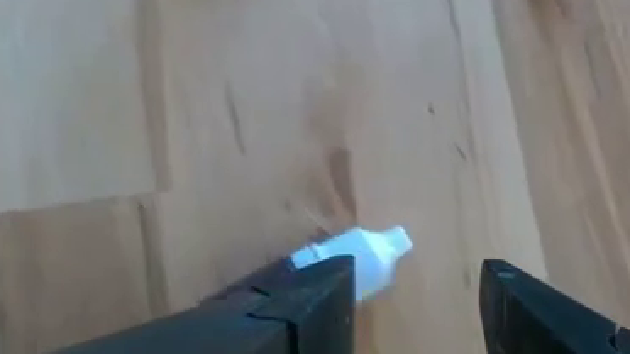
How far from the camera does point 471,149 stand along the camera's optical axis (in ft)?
0.449

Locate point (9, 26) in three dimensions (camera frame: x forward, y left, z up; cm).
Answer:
(15.2, 7.9, 3.9)

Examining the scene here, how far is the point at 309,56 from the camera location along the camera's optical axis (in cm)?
14.5

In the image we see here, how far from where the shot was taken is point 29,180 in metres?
0.143

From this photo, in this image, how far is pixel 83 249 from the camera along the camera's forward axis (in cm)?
13.8

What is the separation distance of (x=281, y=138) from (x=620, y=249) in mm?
89

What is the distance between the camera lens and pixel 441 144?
138 mm

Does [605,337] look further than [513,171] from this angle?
No

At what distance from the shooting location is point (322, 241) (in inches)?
5.21

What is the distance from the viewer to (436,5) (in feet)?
0.478

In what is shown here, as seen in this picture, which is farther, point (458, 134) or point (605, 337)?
point (458, 134)

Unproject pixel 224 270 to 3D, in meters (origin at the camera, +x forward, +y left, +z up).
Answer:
(0.135, 0.021, -0.022)

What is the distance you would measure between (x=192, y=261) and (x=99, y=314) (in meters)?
0.024

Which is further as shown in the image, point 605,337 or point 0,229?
point 0,229

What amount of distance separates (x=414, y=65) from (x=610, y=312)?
79 millimetres

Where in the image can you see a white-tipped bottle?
[359, 253]

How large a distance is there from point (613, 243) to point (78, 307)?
0.429ft

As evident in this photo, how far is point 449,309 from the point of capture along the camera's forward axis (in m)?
0.129
